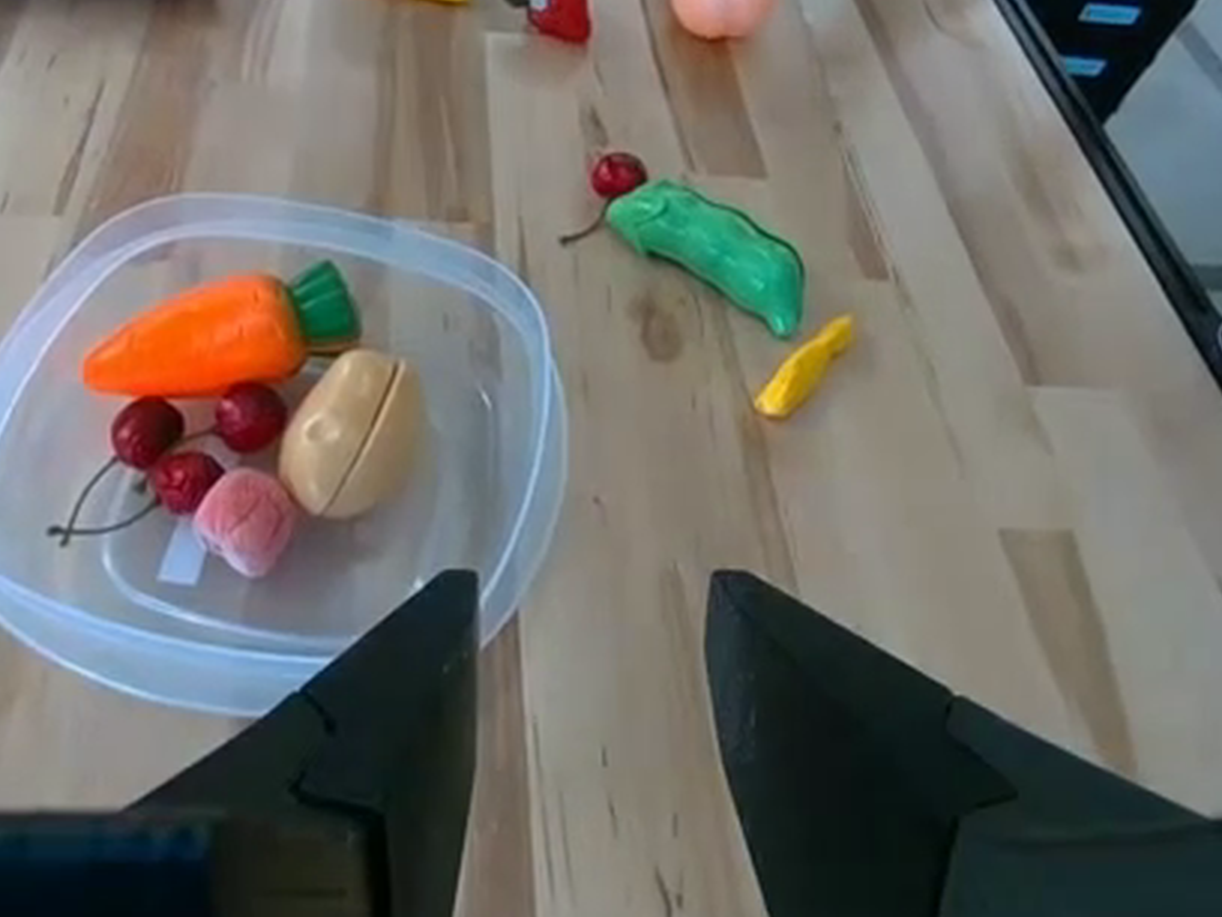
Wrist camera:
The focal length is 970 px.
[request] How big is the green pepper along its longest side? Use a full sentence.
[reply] The maximum extent of the green pepper is roughly 8.9 centimetres.
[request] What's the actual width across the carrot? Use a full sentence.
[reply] The width of the carrot is 3.5 centimetres.
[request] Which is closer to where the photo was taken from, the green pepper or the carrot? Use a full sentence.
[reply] Weighing the green pepper against the carrot for camera distance, the nearer is the carrot.
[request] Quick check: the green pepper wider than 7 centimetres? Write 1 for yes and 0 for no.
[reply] 0
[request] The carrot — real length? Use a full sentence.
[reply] Measured end to end, the carrot is approximately 9.2 centimetres.
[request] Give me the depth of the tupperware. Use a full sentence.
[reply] The tupperware has a depth from the camera of 29.5 centimetres.
